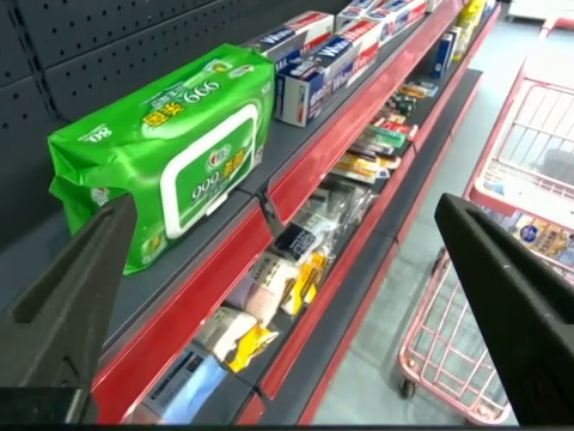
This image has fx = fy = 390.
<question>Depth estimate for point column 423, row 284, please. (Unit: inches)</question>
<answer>57.6</answer>
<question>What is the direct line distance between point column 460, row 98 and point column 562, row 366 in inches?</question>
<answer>88.6</answer>
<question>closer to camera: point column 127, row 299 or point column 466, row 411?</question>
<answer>point column 127, row 299</answer>
